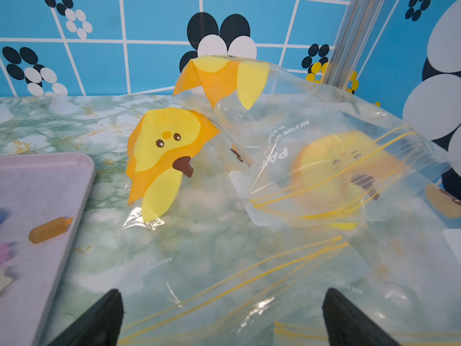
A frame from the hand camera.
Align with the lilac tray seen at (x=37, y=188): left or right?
Left.

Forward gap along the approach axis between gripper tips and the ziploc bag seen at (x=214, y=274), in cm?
6.0cm.

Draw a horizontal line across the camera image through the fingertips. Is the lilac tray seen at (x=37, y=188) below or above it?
Above.

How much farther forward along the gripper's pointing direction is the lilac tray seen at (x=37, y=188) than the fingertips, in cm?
12.5cm.

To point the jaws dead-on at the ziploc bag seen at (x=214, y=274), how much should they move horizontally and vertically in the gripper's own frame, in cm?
Left: 0.3cm, down: 5.4cm.

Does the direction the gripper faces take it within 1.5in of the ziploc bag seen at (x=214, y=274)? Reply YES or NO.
NO.

